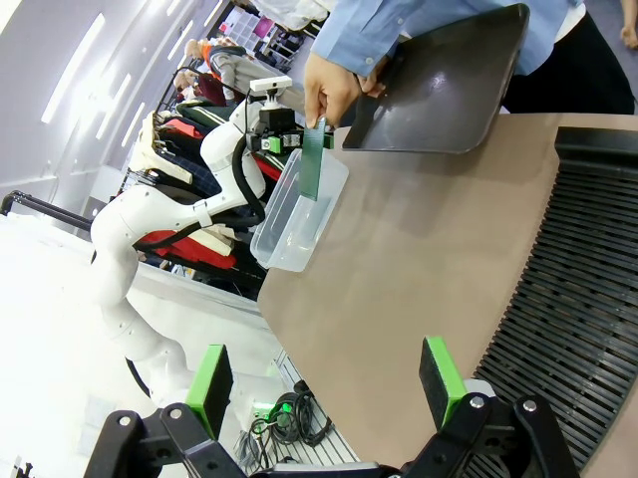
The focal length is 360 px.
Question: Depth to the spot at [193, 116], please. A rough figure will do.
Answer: 163 centimetres

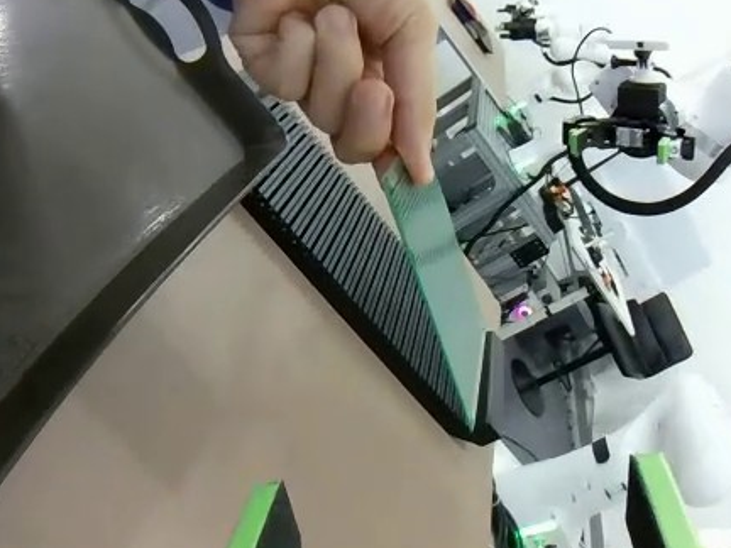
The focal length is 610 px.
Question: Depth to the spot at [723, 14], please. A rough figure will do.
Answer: 337 centimetres

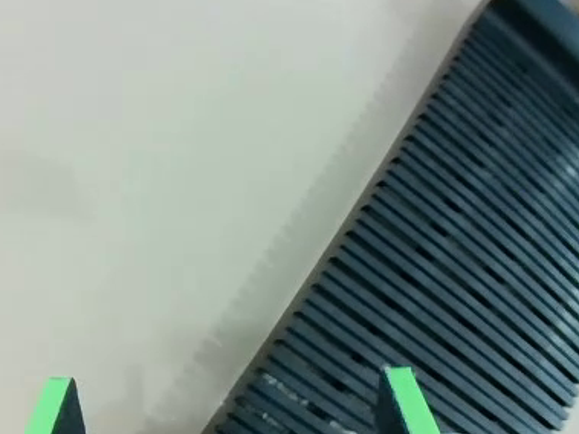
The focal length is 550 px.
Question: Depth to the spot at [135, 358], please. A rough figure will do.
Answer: 25 centimetres

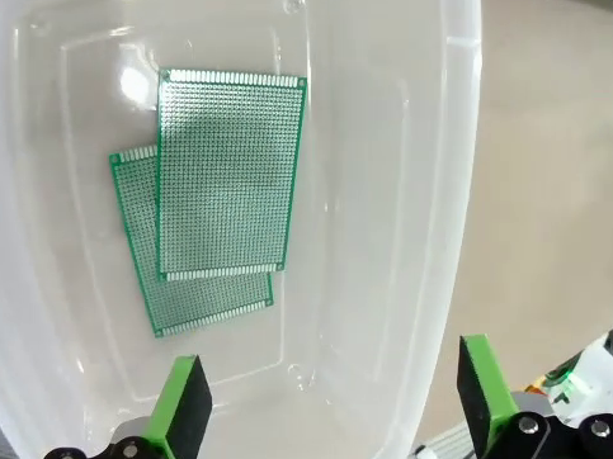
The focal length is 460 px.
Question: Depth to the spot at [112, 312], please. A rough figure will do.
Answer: 26 centimetres

